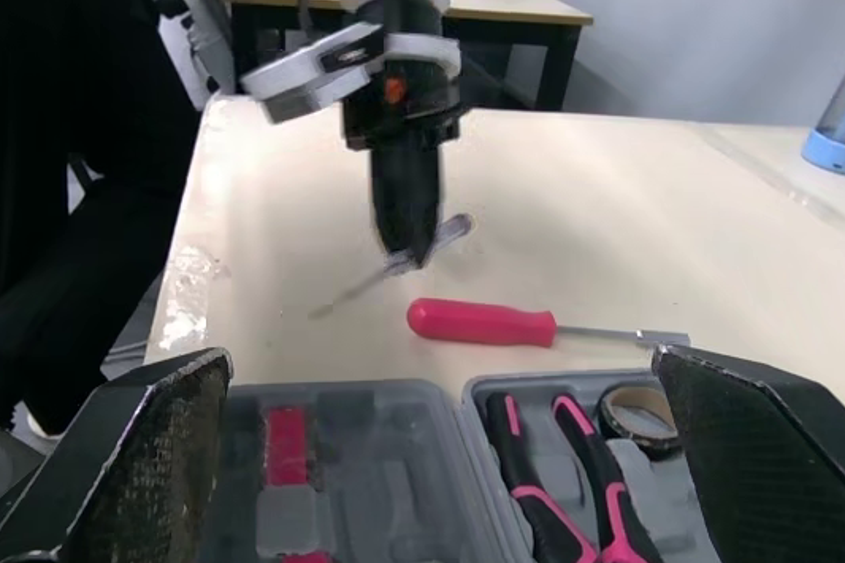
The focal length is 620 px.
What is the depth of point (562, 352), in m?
0.356
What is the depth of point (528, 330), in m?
0.353
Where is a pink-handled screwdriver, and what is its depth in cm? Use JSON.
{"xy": [435, 317], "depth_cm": 34.8}
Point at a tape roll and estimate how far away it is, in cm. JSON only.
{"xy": [634, 413], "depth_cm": 30.3}
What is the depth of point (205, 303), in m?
0.374
